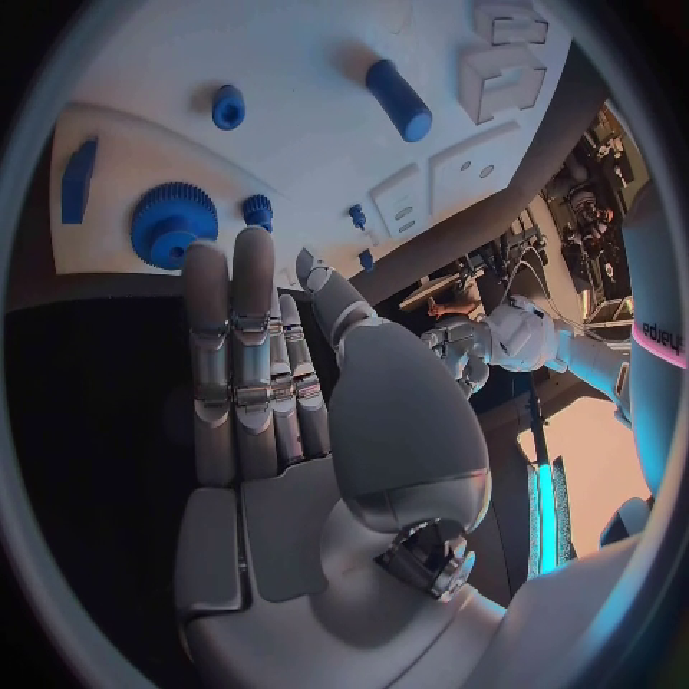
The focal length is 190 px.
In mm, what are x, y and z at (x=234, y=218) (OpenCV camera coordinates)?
(-81, -78, 126)

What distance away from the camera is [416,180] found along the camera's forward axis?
15.8 cm

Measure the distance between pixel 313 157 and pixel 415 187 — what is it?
4.66 inches

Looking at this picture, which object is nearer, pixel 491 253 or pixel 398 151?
pixel 398 151

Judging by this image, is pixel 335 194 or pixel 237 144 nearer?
pixel 237 144

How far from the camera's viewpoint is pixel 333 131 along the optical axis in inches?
3.64

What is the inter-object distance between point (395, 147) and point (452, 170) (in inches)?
3.28

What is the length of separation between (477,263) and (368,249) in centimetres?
132.6

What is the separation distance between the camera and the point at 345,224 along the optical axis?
20.2cm

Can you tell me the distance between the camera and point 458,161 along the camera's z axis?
140mm

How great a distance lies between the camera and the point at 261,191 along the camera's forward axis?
0.117 meters

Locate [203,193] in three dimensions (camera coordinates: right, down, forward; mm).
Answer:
(-86, -77, 91)

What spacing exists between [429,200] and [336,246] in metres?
0.131

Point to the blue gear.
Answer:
(171, 221)

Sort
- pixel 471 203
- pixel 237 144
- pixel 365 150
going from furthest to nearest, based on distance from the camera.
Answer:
pixel 471 203 → pixel 365 150 → pixel 237 144

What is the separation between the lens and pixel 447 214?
0.251 m

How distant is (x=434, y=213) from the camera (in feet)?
0.764

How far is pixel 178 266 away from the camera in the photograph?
107 millimetres
